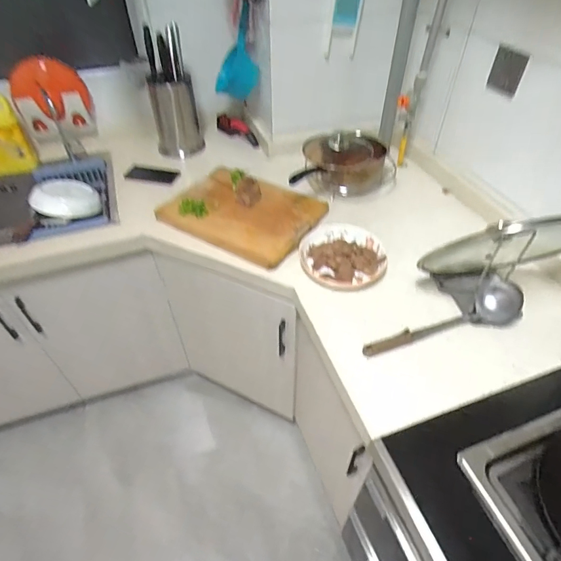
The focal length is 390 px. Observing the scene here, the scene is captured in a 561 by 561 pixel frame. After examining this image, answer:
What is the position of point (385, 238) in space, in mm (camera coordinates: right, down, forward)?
(264, -104, 970)

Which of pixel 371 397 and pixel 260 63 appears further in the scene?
pixel 260 63

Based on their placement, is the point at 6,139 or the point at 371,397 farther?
the point at 6,139

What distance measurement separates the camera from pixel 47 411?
4.820ft

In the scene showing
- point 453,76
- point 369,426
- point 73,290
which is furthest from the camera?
point 73,290

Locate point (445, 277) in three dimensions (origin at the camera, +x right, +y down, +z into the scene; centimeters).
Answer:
(36.0, -0.6, 84.6)

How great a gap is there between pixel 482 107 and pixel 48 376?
1.625 metres

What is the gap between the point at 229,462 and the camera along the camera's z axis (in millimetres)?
1372

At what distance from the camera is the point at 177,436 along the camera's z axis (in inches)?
56.69

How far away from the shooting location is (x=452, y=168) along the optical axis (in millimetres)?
1121

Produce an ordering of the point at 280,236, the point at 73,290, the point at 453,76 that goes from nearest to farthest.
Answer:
the point at 280,236, the point at 453,76, the point at 73,290

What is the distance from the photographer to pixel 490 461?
619 mm

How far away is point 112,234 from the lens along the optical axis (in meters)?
1.046

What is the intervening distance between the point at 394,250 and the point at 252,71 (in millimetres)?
768

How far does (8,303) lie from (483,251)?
120.4 cm

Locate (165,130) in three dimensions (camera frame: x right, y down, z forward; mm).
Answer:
(-384, -500, 1292)

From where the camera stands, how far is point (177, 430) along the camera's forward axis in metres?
1.449

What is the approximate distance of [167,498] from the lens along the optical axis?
4.376ft

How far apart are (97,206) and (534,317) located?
117.3 cm

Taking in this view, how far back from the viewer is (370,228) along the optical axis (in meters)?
1.002

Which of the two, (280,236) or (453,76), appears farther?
(453,76)

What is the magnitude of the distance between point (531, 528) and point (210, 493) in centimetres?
105.3

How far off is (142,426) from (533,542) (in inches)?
51.32
